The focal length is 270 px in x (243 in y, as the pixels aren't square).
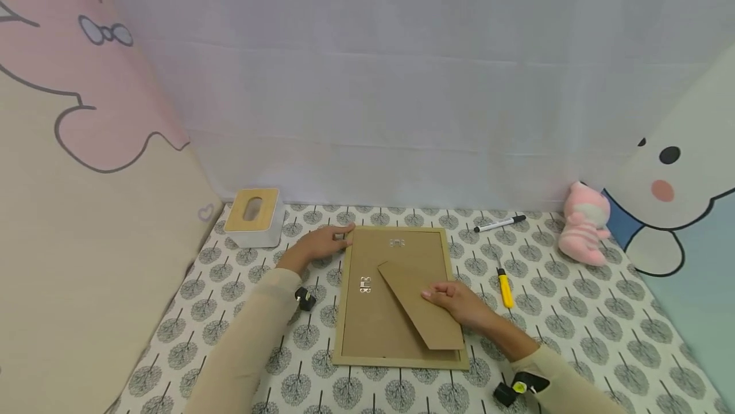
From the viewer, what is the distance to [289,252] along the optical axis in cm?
53.4

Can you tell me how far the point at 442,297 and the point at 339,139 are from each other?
413 mm

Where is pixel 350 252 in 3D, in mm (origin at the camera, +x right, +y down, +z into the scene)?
(-43, 115, 630)

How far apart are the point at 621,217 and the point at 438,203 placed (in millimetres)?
417

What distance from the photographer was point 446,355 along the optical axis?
48.5 cm

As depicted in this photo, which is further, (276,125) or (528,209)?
(528,209)

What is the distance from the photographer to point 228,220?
607 millimetres

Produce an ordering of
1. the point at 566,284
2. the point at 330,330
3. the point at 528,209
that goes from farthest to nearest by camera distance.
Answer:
1. the point at 528,209
2. the point at 566,284
3. the point at 330,330

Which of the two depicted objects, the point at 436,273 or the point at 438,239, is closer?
the point at 436,273

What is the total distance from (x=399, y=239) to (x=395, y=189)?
5.56 inches

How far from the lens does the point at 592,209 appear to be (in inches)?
22.75

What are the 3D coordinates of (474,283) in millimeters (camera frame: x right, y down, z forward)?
(227, 183, 588)

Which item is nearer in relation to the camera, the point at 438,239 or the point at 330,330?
the point at 330,330

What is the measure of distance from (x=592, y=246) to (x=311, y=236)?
0.591 m

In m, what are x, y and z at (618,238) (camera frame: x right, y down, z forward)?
(0.582, 0.083, 0.639)

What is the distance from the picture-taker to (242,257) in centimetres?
63.6

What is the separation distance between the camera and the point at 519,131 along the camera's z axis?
57.1 centimetres

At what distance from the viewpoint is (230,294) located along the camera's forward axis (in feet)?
1.893

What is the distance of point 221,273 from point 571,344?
2.351 feet

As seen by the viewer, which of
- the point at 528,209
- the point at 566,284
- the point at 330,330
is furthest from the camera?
the point at 528,209

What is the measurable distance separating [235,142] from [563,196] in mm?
804

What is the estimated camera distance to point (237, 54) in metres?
0.476

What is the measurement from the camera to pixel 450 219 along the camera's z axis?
701 mm
